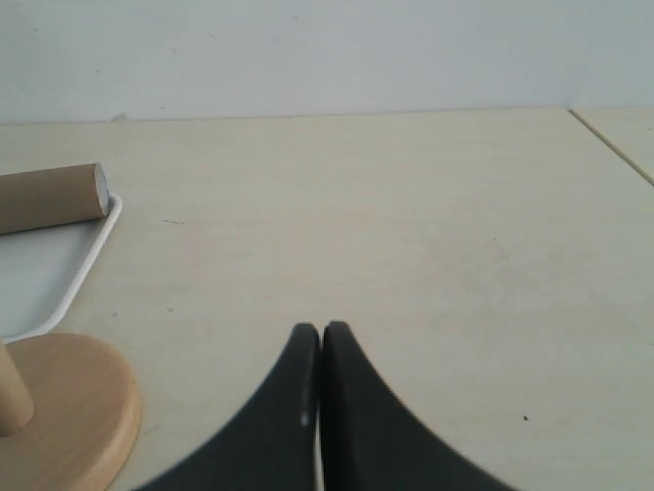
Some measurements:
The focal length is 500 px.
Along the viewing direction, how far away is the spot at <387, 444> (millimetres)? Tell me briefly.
Depth: 70mm.

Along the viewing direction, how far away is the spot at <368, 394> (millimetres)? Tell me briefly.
Depth: 84mm.

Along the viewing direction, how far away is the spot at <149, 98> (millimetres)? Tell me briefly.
Depth: 637mm.

